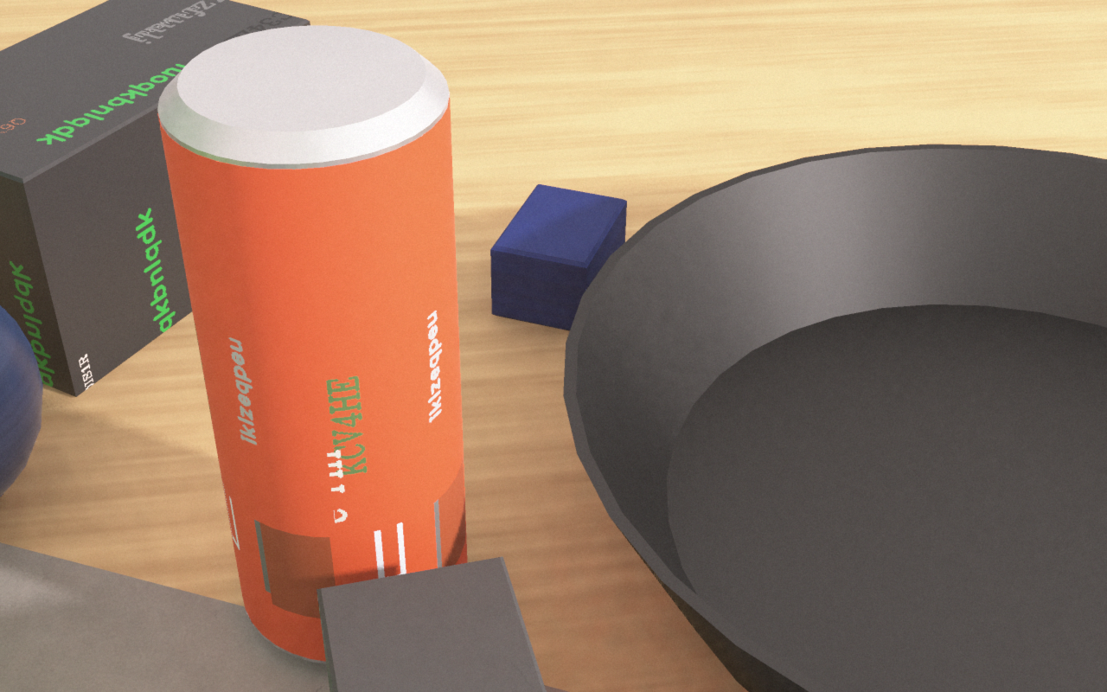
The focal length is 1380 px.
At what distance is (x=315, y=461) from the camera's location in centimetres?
27.3

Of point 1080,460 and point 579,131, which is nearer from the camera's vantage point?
point 1080,460

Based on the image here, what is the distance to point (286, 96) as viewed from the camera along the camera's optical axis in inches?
9.66

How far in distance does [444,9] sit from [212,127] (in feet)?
1.31

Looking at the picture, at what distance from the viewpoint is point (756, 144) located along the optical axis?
20.45 inches

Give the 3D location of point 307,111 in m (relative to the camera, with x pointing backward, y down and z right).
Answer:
(-0.241, -0.041, -0.043)

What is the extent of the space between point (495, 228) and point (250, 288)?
22.3 cm

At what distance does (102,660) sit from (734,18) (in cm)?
41.4

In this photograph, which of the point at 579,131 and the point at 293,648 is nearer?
the point at 293,648

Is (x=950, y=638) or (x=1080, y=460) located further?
(x=1080, y=460)

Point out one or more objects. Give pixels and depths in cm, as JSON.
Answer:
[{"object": "block", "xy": [553, 253], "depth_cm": 40.8}]

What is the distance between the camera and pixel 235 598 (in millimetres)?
330

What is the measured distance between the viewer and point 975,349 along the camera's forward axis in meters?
0.41

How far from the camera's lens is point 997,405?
385 mm

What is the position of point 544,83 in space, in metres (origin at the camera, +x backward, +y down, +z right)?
(-0.560, -0.106, -0.004)

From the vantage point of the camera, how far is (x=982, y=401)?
38.7 centimetres

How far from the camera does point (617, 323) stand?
360 millimetres

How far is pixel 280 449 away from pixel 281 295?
1.47 inches
